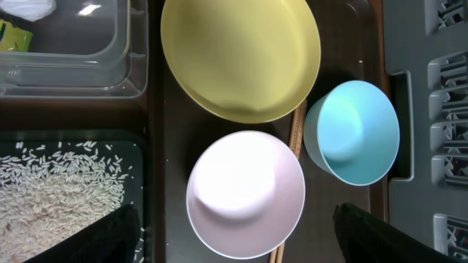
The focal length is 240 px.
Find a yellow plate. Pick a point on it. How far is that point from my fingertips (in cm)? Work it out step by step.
Where the fingertips would meet: pixel (233, 215), depth: about 9.5 cm
Yellow plate: pixel (241, 44), depth: about 27.6 cm
Forward = object depth - fingertip depth = 27.6 - 9.5 = 18.1 cm
Right of the fingertips: about 0.8 cm
Down from the fingertips: about -13.6 cm
Total distance = sqrt(forward^2 + right^2 + down^2) = sqrt(18.1^2 + 0.8^2 + (-13.6)^2) = 22.7 cm
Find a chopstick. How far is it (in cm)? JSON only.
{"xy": [297, 142], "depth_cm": 29.1}
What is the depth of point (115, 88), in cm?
22.9
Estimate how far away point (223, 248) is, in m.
0.219
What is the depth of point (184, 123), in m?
0.252
